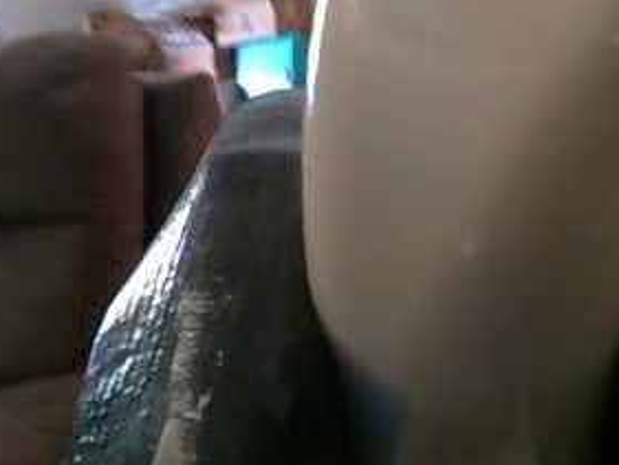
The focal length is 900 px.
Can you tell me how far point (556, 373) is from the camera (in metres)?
0.063

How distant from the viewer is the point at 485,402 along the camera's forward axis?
0.063 m

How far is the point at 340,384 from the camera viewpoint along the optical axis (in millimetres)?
63

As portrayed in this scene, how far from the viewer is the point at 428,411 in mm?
63

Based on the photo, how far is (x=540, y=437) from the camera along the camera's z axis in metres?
0.066
